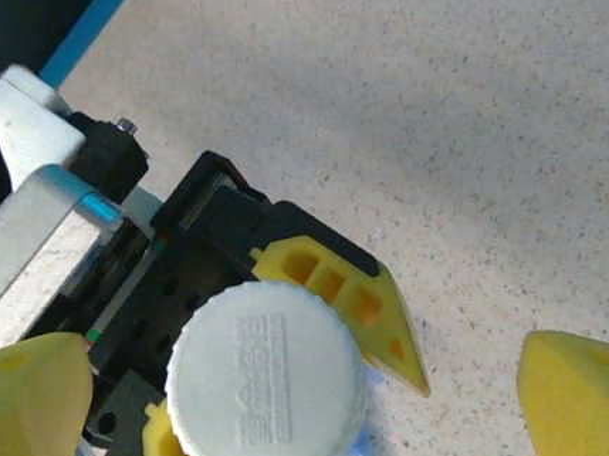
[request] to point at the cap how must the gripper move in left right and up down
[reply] Left by 0.8 centimeters; down by 2.1 centimeters
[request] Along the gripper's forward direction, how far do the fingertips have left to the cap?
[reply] 1.3 centimeters
